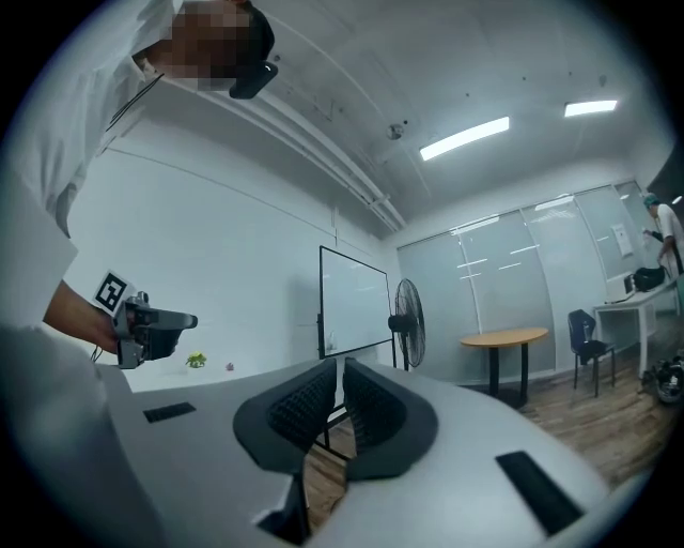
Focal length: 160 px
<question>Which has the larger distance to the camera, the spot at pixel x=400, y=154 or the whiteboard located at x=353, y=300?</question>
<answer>The spot at pixel x=400, y=154.</answer>
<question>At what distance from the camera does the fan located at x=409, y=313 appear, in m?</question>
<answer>1.374 metres.</answer>
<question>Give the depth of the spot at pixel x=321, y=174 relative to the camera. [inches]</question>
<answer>85.8 inches.</answer>
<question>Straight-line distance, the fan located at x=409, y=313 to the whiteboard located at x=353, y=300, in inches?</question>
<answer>21.2 inches.</answer>
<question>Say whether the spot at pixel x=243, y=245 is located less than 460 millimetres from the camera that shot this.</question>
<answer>No.</answer>
